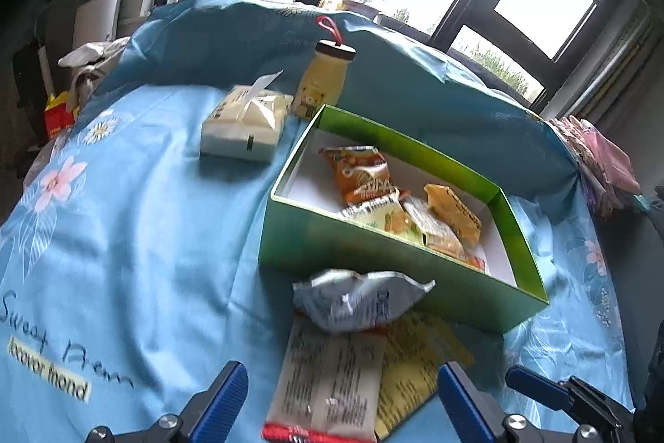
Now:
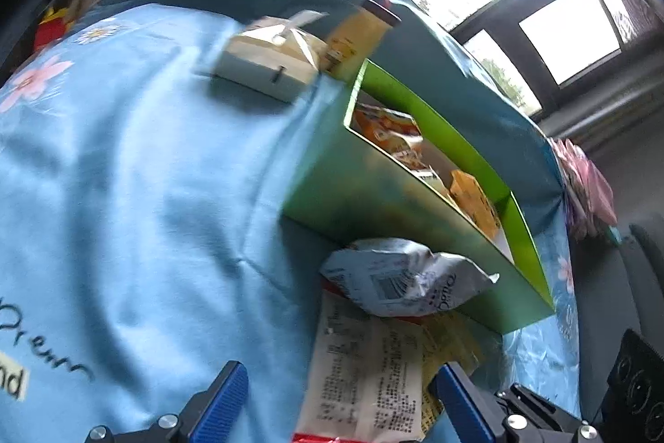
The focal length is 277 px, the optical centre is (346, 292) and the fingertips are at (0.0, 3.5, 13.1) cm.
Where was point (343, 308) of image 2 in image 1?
[307, 329]
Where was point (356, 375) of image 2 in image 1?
[312, 379]
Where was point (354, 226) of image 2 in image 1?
[323, 261]
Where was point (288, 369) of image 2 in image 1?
[264, 377]
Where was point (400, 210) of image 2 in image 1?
[354, 243]
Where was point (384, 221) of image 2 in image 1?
[343, 254]
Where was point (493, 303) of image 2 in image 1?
[481, 305]
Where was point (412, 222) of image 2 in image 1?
[366, 250]
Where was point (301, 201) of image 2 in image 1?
[268, 253]
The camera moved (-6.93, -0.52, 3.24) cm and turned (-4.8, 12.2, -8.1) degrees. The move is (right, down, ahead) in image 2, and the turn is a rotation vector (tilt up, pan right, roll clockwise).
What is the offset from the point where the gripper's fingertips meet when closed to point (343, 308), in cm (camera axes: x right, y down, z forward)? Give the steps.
Match in image 1: (307, 329)
Lens distortion: small
With the camera's turn undone = (307, 329) rotated by (4.8, -12.2, 8.1) degrees = (241, 297)
Parallax in x = 241 - 343 = -102 px
Pixels from centre = 241 - 346 = -105 px
Depth = (focal length * move right - pixels from centre * move ahead) / parallax = (277 * (-6.93) - (-105) * 3.24) / (-102) = (-1919.61 - (-340.2)) / (-102) = -1579.41 / (-102) = 15.5 cm
Right of the camera = (x - centre x) * depth / focal length = (343 - 346) * 15.5 / 277 = -0.2 cm
Down from the camera = (y - centre y) * depth / focal length = (308 - 292) * 15.5 / 277 = 0.9 cm
From the fingertips = (right, down, depth) - fingertips = (-0.2, 0.9, 15.5) - (0.0, 3.5, 13.1) = (-0.2, -2.6, 2.4) cm
Would the fingertips close on that exact spot? no
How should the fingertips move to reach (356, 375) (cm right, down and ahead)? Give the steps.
Match in image 1: (312, 379)
Lens distortion: small
With the camera's turn undone = (312, 379) rotated by (4.8, -12.2, 8.1) degrees = (240, 348)
Parallax in x = 240 - 356 = -116 px
Pixels from centre = 240 - 346 = -106 px
Depth = (focal length * move right - pixels from centre * move ahead) / parallax = (277 * (-6.93) - (-106) * 3.24) / (-116) = (-1919.61 - (-343.44)) / (-116) = -1576.17 / (-116) = 13.6 cm
Right of the camera ≈ 0.5 cm
Down from the camera ≈ 4.3 cm
From the fingertips = (right, down, depth) - fingertips = (0.5, 4.3, 13.6) - (0.0, 3.5, 13.1) = (0.5, 0.8, 0.5) cm
Would the fingertips close on that exact spot? yes
